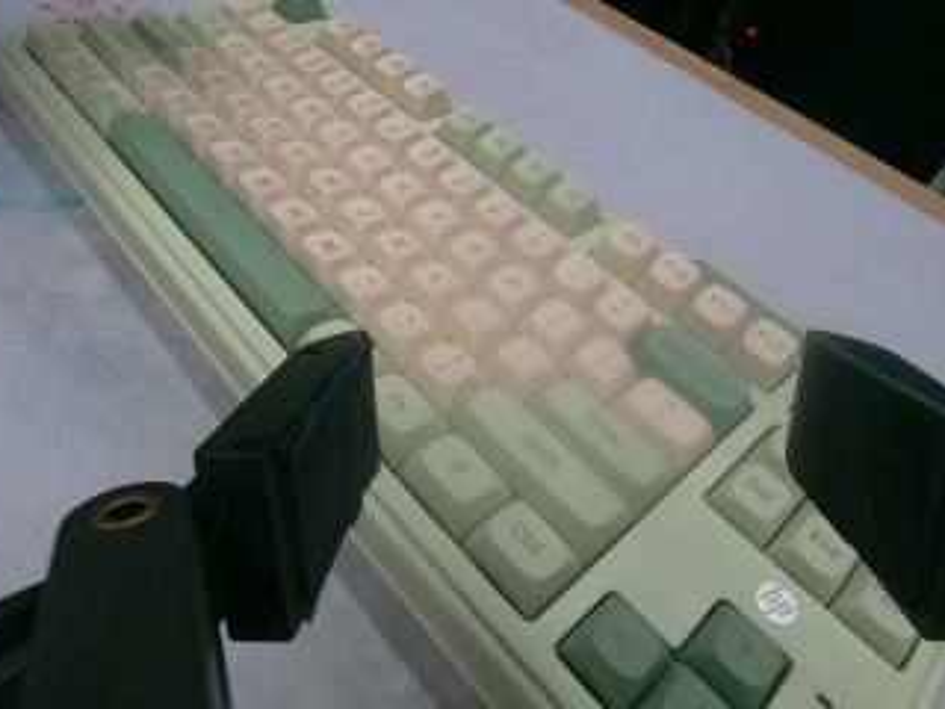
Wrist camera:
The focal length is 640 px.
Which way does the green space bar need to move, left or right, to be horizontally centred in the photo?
right
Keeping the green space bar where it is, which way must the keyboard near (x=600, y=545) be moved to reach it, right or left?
left
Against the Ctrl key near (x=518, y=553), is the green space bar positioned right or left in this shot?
left
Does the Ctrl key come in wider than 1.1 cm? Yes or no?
yes
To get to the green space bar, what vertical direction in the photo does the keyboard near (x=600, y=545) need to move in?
up
